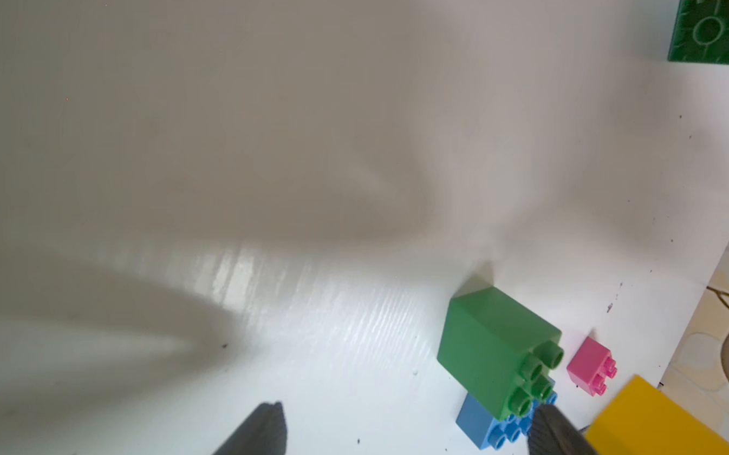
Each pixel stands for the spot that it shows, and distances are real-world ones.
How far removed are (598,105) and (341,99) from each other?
143 millimetres

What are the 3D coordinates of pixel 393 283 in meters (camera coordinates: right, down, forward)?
(0.011, 0.019, 0.134)

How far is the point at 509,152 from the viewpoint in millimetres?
141

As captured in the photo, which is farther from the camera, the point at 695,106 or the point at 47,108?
the point at 695,106

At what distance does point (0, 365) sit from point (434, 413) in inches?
6.23

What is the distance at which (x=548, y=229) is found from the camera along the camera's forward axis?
179 mm

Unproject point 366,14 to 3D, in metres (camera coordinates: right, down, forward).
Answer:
(0.001, -0.051, 0.092)

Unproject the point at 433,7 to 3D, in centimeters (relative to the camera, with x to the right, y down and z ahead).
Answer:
(2.0, -5.9, 10.1)

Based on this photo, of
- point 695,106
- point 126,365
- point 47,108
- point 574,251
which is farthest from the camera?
point 695,106

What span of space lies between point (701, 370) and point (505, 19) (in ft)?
2.450

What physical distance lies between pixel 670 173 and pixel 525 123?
207 millimetres

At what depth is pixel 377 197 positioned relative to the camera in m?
0.116

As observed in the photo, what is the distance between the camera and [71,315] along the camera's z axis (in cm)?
8.6

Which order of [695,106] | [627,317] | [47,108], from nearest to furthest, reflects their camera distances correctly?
[47,108] → [695,106] → [627,317]

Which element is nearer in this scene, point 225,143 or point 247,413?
point 225,143

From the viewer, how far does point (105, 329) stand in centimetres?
9.0

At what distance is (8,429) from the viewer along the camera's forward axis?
0.088 m

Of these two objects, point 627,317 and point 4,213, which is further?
point 627,317

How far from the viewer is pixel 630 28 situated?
16.1 centimetres

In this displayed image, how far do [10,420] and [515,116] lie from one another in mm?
163

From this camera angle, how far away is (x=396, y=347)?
14.7cm

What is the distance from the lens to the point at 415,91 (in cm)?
10.8

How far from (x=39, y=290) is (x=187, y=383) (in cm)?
4.1
